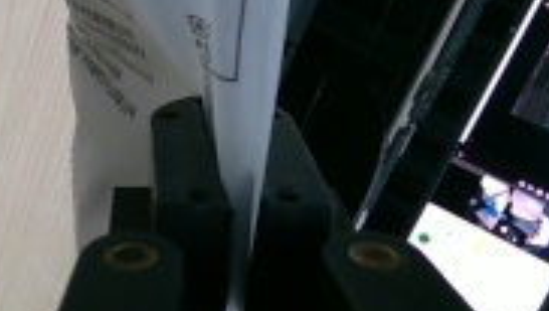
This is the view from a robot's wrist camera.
Is it point (13,19) or point (523,122) that's closer to the camera?
a. point (523,122) b. point (13,19)
b.
How distant is point (164,176) from point (387,37)?
a. 173 cm b. 349 cm c. 246 cm d. 122 cm
a.
From where this photo was taken, how far away is point (484,92)?
a. 164 cm b. 105 cm
a.
Please identify which of point (387,37) and point (34,300) is nearest the camera.
a. point (34,300) b. point (387,37)
a.
Please verify whether the lens is less than 300 cm from point (354,1).
a. No b. Yes
b.
Range to point (164,176)?
a. 8 cm b. 6 cm c. 4 cm
a.
Give me the direct distance from point (34,300) to point (523,122).
a. 1387 cm b. 300 cm c. 646 cm d. 140 cm
d.
